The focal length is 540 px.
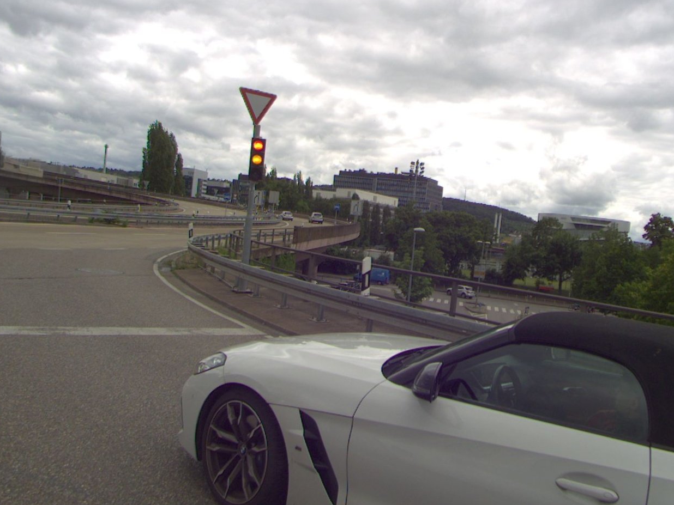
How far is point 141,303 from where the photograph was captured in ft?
32.1

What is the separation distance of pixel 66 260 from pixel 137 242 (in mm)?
11004

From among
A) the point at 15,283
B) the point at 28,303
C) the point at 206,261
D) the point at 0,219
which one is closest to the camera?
the point at 28,303

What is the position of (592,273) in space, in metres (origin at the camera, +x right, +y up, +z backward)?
(28.40, -2.20, -56.91)

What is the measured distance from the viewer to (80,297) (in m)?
9.65

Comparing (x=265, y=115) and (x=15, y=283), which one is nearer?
(x=15, y=283)

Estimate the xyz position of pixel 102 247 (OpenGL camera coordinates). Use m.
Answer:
(-8.89, 0.20, -21.86)

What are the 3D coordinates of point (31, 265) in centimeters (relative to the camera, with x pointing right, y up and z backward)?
(-701, -30, -1341)

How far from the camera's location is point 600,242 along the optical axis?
189 ft

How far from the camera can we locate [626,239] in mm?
49789

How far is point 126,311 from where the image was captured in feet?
28.9

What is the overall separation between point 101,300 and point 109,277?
11.4 ft

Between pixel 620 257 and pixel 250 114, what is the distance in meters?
47.9

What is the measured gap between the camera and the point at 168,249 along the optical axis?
24.4 m

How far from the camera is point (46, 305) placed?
8612 millimetres

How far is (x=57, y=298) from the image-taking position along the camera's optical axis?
370 inches

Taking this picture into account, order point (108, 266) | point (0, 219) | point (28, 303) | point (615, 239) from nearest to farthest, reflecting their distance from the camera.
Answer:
point (28, 303) → point (108, 266) → point (0, 219) → point (615, 239)

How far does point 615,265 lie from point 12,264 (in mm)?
50023

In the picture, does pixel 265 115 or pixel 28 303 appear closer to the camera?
pixel 28 303

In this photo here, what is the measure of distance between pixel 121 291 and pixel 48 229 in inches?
777

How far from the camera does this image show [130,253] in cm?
2054

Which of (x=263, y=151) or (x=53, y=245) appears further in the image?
(x=53, y=245)

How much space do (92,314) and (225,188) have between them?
46.1 m
